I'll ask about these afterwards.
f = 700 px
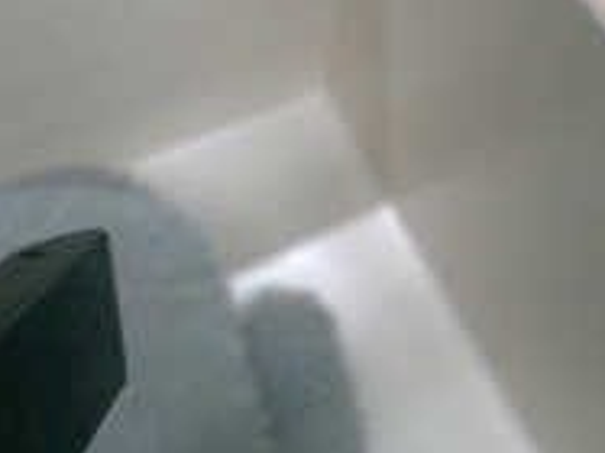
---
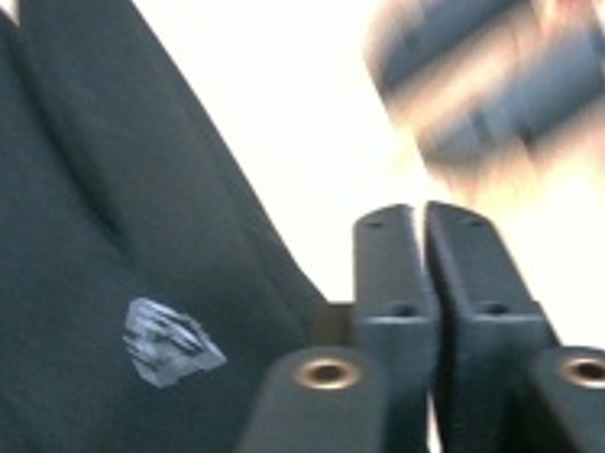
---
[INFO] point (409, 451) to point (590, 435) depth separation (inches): 0.9
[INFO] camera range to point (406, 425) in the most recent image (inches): 3.3
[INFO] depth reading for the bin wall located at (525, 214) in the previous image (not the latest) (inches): 7.4
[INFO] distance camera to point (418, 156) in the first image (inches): 9.1
